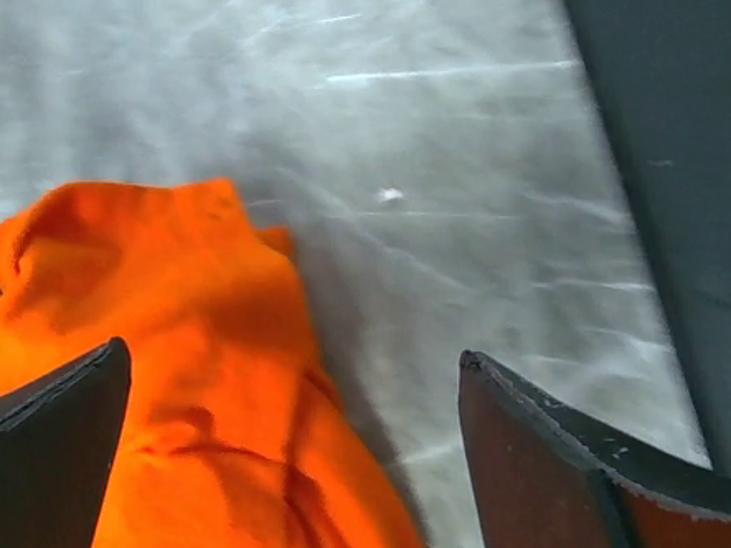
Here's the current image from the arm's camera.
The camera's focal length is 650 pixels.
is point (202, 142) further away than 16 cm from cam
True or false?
true
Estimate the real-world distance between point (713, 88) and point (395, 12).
about 11.2 cm
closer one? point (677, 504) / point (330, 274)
point (677, 504)
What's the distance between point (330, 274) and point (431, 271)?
about 4.1 cm
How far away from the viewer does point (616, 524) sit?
about 7.3 cm
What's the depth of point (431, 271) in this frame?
about 22.8 cm
